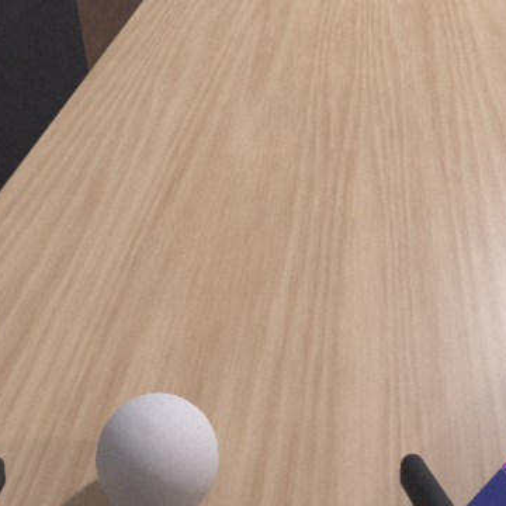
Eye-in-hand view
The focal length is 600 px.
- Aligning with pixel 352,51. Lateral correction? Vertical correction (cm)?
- 11.4 cm to the right, 15.6 cm up.
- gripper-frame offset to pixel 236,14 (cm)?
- 2.9 cm to the right, 19.5 cm up, 40.0 cm forward.
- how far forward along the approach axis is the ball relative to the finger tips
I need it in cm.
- About 1.2 cm.
